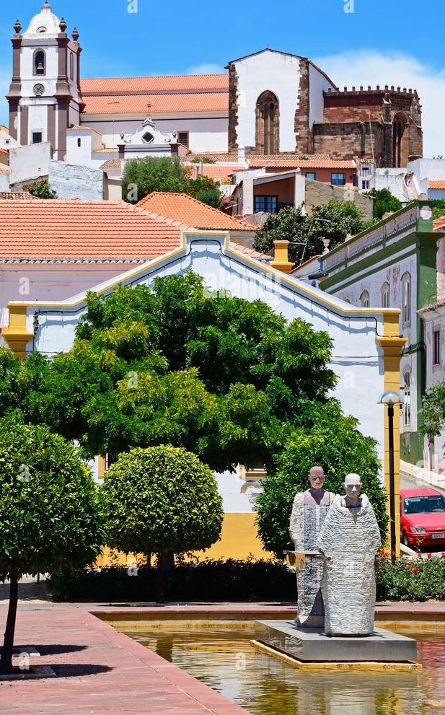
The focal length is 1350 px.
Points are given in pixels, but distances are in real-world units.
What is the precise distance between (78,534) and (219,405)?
9348mm

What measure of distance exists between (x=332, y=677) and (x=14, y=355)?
44.6 feet

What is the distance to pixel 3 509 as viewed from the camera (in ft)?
39.5

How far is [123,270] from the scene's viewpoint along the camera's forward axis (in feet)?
114

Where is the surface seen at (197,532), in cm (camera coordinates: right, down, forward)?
(-37, 258, 1995)

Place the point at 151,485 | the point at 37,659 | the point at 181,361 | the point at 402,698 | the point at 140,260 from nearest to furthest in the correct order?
the point at 402,698, the point at 37,659, the point at 151,485, the point at 181,361, the point at 140,260

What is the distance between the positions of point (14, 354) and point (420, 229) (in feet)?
77.0

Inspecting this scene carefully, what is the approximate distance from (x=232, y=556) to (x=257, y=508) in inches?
250

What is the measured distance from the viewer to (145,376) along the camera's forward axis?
849 inches

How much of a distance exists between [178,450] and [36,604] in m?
3.06

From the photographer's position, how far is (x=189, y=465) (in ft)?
66.4

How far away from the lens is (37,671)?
1206 cm

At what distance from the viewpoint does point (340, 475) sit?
20.1m

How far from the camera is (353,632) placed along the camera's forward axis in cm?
1385

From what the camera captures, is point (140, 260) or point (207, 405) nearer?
point (207, 405)

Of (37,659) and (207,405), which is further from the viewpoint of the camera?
(207,405)

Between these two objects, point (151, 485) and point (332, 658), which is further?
point (151, 485)

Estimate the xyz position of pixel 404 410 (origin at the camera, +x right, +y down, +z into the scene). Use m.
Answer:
(6.53, 1.89, 48.45)

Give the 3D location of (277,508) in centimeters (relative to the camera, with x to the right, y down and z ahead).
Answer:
(82, 226, 2034)

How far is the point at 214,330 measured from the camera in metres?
22.7

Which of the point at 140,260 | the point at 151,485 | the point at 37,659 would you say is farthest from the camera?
the point at 140,260

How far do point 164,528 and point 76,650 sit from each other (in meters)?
5.99

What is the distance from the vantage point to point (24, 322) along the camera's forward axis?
86.9ft
